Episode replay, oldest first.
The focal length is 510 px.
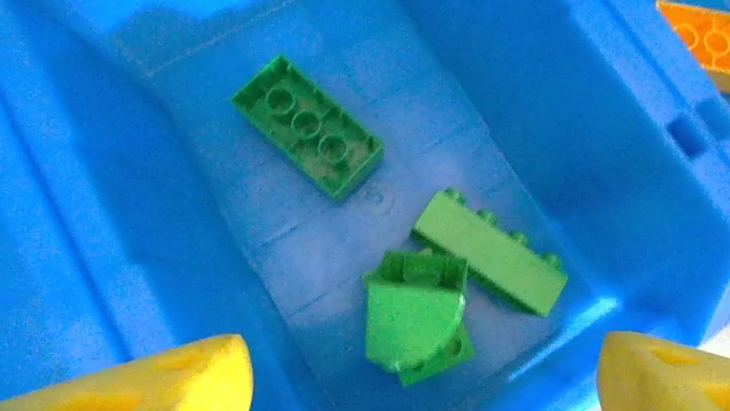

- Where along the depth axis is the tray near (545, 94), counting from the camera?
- Somewhere near 7.1 inches.
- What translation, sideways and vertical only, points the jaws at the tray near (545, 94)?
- 1.7 inches right and 0.7 inches up in the gripper's frame.
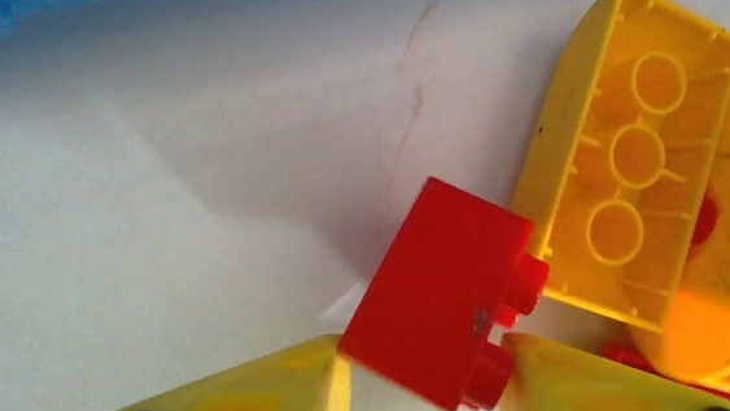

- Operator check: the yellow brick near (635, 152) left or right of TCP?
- Looks like right.
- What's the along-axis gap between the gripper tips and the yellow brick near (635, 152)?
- It's 1.0 inches.
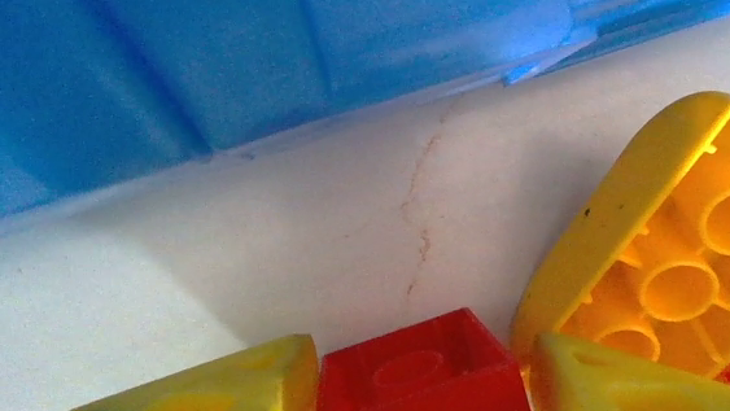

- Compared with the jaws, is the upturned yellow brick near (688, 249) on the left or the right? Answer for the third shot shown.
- The upturned yellow brick near (688, 249)? right.
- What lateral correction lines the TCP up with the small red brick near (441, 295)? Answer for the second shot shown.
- That's 0.1 inches right.
